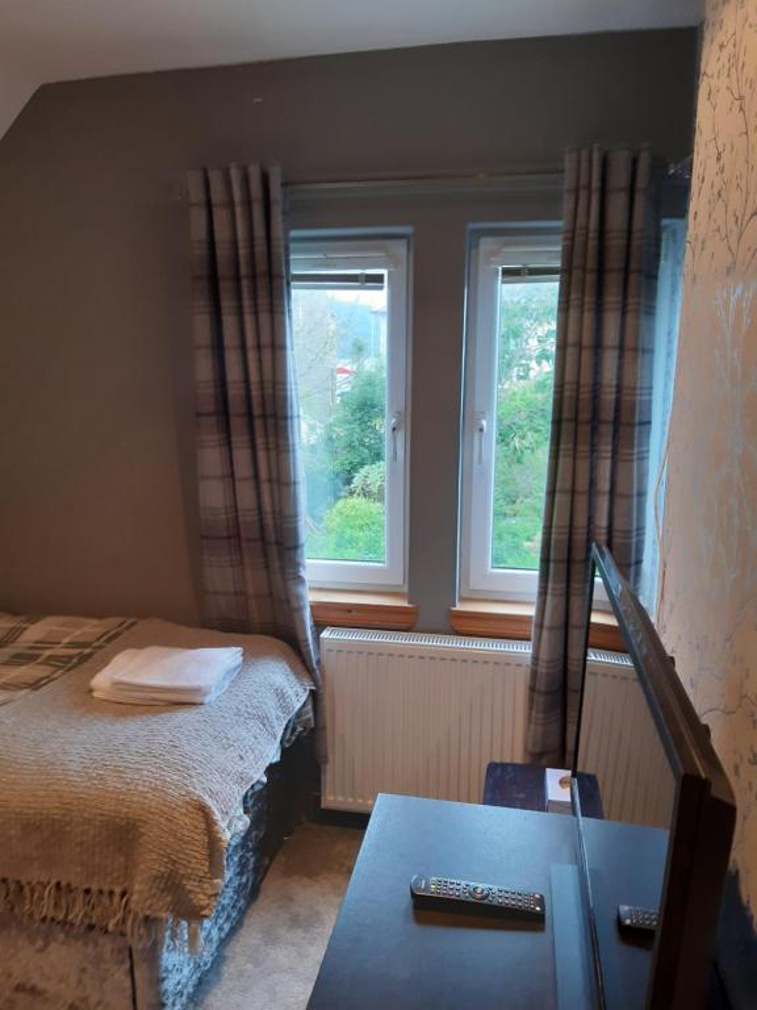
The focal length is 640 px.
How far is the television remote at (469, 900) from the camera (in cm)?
100.9
